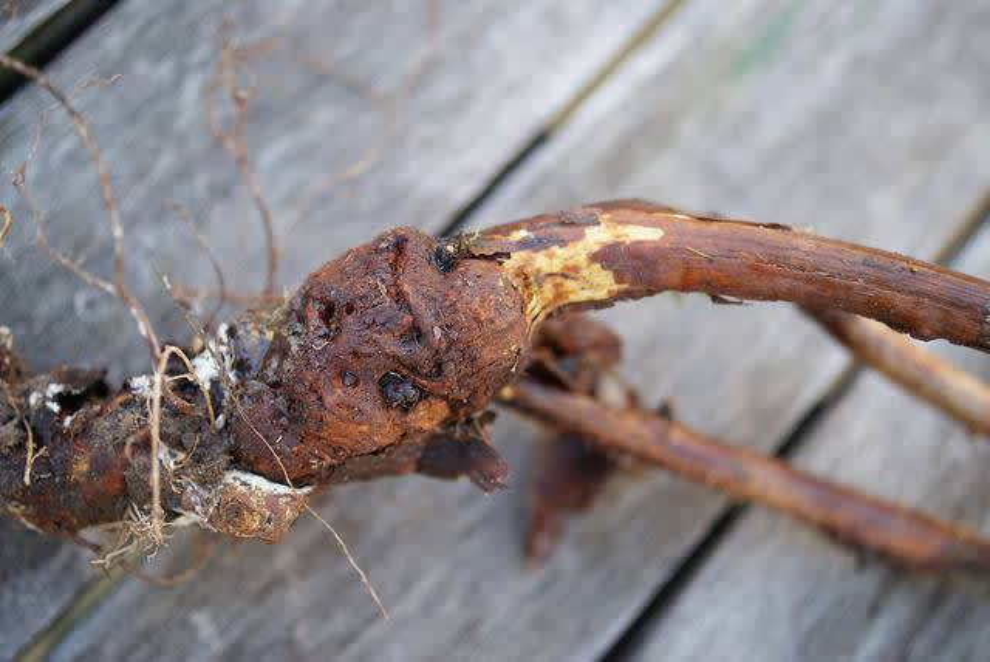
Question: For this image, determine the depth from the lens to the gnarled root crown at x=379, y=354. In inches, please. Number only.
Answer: 6.7

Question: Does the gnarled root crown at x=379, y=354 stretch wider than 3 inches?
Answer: no

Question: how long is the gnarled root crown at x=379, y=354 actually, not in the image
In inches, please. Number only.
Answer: 2.0

